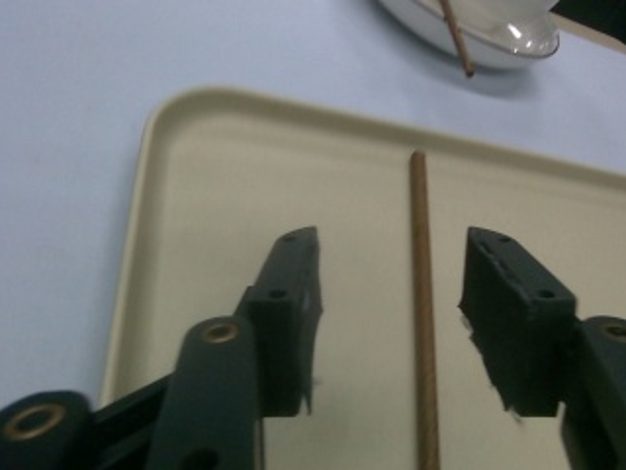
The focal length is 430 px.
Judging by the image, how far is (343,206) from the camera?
0.183m

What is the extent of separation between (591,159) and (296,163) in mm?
237

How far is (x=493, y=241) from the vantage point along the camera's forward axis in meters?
0.085

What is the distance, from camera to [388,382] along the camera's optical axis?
0.145 m

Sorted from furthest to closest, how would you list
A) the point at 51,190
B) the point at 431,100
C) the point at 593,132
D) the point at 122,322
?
1. the point at 593,132
2. the point at 431,100
3. the point at 51,190
4. the point at 122,322

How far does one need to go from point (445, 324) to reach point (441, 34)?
0.199m

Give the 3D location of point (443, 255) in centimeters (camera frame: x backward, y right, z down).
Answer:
(-18.6, 5.9, 0.9)

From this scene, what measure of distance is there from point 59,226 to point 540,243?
0.213 metres

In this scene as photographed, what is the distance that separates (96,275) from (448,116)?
21.3cm

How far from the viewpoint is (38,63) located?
0.178 meters

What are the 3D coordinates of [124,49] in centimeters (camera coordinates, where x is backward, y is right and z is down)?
(-19.8, -8.4, -8.3)

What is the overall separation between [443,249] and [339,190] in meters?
0.054

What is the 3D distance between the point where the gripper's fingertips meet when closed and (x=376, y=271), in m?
0.058

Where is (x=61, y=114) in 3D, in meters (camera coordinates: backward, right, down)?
(-0.168, -0.094, -0.045)

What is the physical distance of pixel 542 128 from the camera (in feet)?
0.962

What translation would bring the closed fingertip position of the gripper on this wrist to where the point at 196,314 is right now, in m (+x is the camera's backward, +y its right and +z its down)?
(-0.026, -0.056, 0.018)

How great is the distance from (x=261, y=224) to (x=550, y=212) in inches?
6.65

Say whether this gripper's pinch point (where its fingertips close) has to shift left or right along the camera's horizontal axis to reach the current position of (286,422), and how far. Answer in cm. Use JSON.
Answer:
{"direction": "left", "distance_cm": 2.7}

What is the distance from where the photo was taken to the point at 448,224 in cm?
19.9

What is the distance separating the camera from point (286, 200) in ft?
0.574

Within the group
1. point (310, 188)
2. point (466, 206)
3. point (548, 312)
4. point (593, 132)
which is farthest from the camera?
point (593, 132)

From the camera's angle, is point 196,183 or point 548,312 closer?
point 548,312

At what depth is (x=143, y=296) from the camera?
13.5 cm

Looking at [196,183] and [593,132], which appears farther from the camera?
[593,132]

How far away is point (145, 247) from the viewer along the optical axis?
14.3 cm

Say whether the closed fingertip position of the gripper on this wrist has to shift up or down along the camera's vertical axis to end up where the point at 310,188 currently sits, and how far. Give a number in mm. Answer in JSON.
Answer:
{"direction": "up", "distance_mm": 27}

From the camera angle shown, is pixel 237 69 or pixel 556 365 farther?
pixel 237 69
